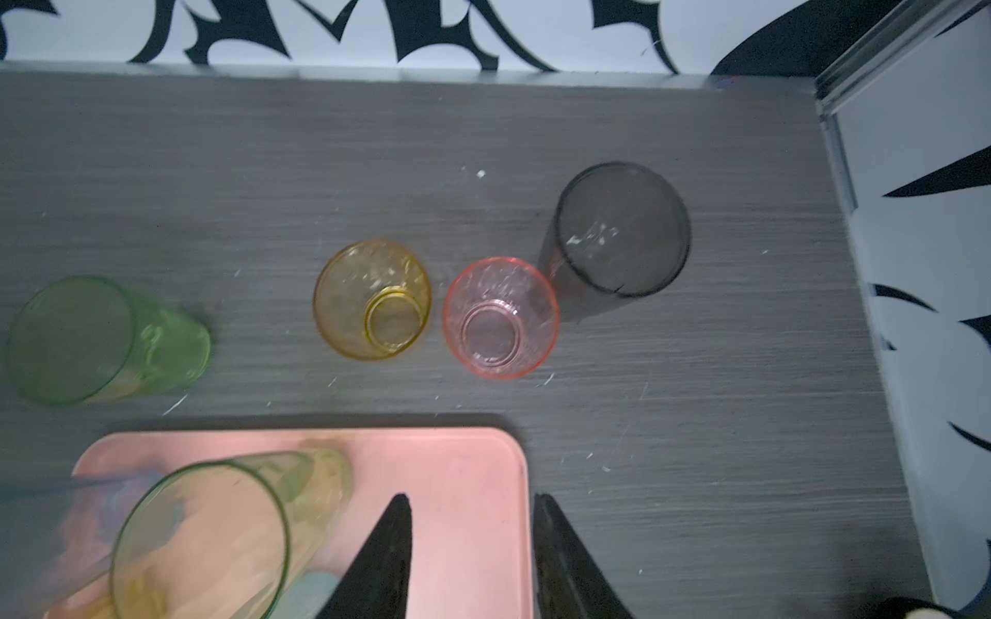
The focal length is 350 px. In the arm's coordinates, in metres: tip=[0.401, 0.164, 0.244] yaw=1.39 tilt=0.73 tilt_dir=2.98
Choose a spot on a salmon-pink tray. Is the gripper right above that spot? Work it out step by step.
Salmon-pink tray: at (459, 469)
Spot straight below the gripper: (475, 440)
Offset right in the picture ~ -0.014 m
Offset up in the picture ~ -0.023 m
Picture right, in the arm's axes = (cos(yaw), sin(yaw)) = (cos(1.39), sin(1.39)) = (0.180, 0.984)
Picture up, in the arm's axes = (-sin(yaw), cos(yaw)) = (-0.984, 0.180)
Move = offset right * picture right + offset up * picture up = -0.014 * (0.180, 0.984) + (-0.023) * (-0.984, 0.180) = (0.020, -0.018) m
Goal = tip + move = (0.401, 0.164) + (0.020, -0.018) = (0.421, 0.146) m
Length of the move = sqrt(0.020**2 + (-0.018)**2) = 0.027 m
Lined up (within 0.02 m)? 0.027 >= 0.02, so no
